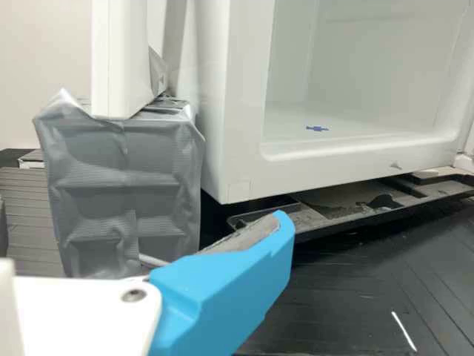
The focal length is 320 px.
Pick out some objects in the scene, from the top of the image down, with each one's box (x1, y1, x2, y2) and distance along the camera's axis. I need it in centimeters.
1. white refrigerator: [93, 0, 474, 204]; 53.7 cm
2. gray tape-covered block: [33, 90, 204, 277]; 19.6 cm
3. black plastic tray: [227, 173, 474, 243]; 29.3 cm

